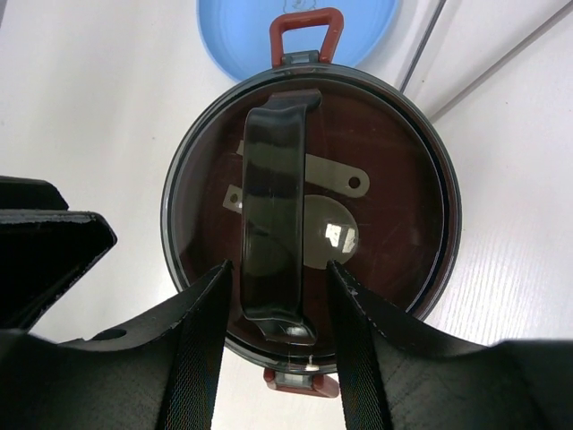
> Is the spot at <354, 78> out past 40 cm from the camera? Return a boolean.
False
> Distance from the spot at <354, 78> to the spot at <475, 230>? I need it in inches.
About 8.4 in.
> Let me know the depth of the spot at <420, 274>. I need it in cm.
It's about 15.9 cm away.
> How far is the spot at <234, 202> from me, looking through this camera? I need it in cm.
The spot at <234, 202> sits about 18.4 cm away.
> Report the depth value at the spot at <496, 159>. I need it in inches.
It's 11.9 in away.
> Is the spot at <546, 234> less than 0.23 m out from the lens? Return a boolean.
False
